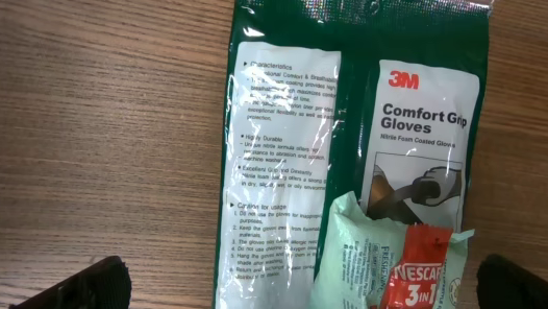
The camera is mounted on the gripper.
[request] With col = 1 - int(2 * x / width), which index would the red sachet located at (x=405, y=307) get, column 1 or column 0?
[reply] column 0
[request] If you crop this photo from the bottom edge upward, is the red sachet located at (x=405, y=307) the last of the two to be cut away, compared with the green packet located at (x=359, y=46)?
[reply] no
